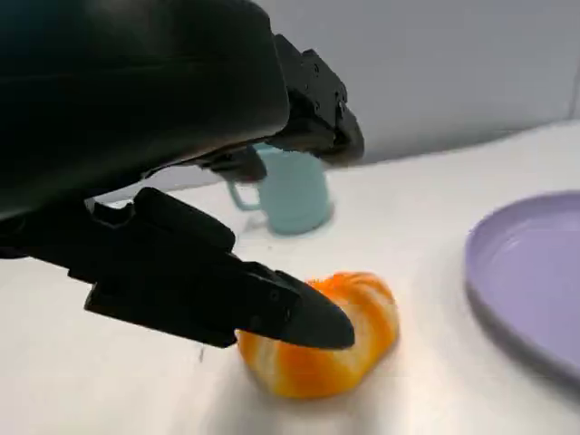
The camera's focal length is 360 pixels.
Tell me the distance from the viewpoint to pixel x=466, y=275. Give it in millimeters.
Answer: In this image, the depth of pixel x=466, y=275 is roughly 222 millimeters.
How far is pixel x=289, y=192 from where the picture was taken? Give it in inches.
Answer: Measured from the camera, pixel x=289, y=192 is 12.6 inches away.
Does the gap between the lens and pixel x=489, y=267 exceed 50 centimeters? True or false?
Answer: false
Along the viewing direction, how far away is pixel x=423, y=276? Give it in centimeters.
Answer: In this image, the depth of pixel x=423, y=276 is roughly 24.8 centimeters.
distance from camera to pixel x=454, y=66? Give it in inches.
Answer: From the viewpoint of this photo, pixel x=454, y=66 is 15.7 inches away.
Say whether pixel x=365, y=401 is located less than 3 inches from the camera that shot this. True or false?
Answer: false
